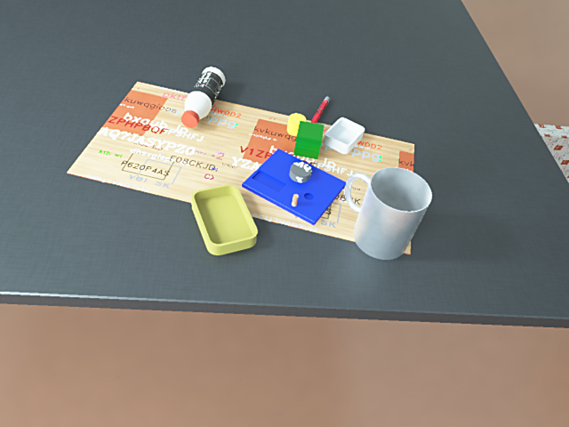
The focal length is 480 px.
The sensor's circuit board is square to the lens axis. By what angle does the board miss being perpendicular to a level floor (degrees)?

~48 degrees

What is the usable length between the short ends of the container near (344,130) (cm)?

~6.4 centimeters

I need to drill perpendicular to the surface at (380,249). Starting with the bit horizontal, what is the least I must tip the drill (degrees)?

~1 degree

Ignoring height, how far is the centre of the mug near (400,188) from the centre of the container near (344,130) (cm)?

~23.6 centimeters

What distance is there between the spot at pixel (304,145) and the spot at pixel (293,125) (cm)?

~6.1 centimeters

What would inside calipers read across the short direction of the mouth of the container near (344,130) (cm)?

~4.7 centimeters

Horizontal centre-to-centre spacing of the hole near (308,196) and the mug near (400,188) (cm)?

~13.1 centimeters

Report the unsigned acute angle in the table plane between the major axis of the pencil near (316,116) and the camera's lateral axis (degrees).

~68 degrees

